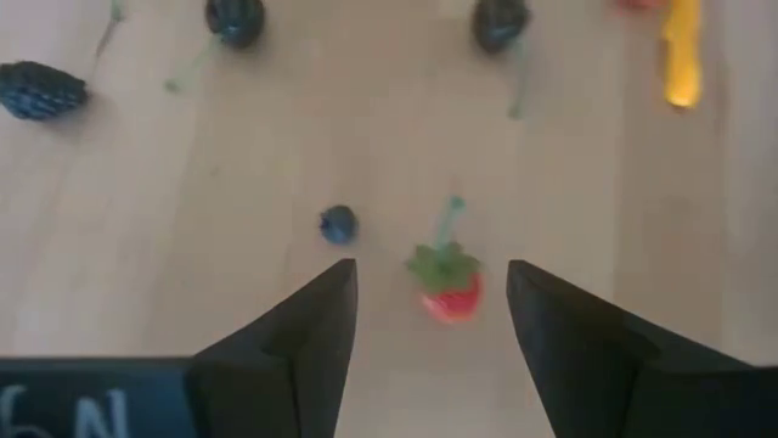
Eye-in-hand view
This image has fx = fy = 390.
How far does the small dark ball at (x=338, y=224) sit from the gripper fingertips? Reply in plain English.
The separation between the fingertips and the small dark ball at (x=338, y=224) measures 6.0 centimetres.

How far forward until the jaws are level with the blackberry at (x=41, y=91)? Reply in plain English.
The approach depth from the fingertips to the blackberry at (x=41, y=91) is about 6.5 centimetres.

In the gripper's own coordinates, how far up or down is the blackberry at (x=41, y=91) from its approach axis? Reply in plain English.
The up/down move of the end effector in its own frame that lines it up with the blackberry at (x=41, y=91) is 4.8 centimetres up.

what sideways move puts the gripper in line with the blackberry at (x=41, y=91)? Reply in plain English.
Relative to the jaws, the side-to-side position of the blackberry at (x=41, y=91) is 14.8 centimetres left.

